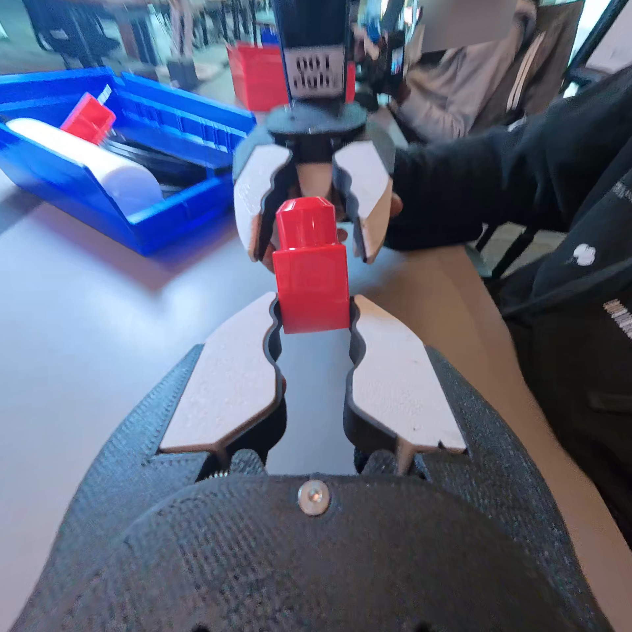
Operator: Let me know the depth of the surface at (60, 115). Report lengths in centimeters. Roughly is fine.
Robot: 38 centimeters.
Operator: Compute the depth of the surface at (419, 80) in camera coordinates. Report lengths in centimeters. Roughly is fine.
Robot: 88 centimeters.
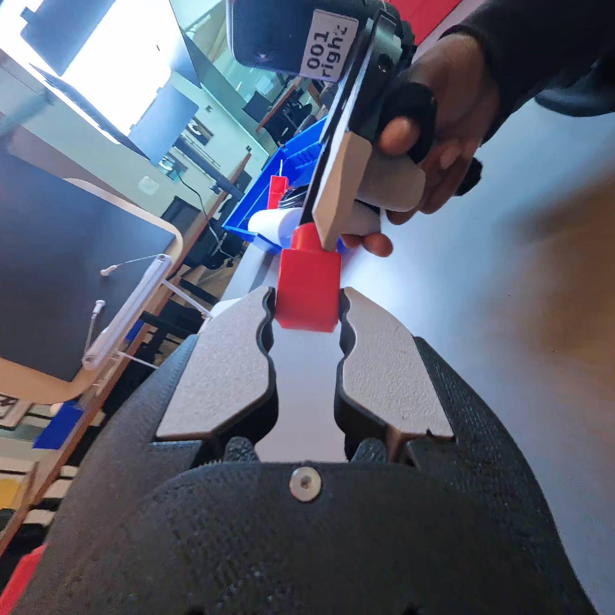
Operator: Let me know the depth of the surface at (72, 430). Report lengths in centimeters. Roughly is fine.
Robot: 129 centimeters.
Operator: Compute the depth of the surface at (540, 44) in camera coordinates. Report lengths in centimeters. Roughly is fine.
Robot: 16 centimeters.
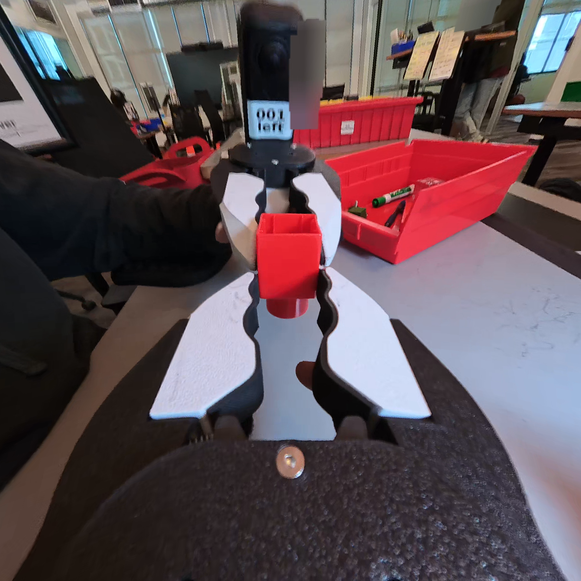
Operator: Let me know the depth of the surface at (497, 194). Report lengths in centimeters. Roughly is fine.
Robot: 39 centimeters.
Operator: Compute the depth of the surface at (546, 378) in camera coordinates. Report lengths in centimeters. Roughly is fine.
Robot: 20 centimeters.
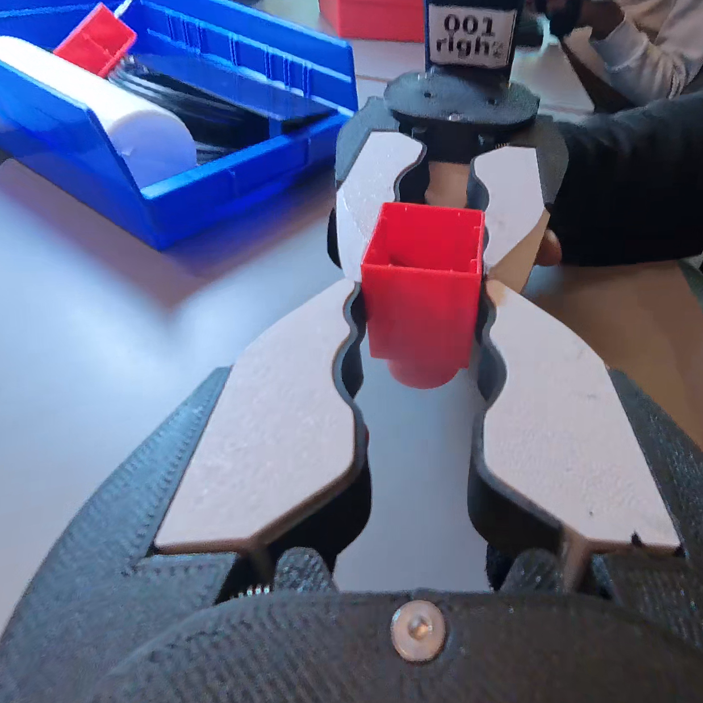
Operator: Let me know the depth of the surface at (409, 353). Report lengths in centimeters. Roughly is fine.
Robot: 13 centimeters.
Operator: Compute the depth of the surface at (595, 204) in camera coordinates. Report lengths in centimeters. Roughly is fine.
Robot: 31 centimeters.
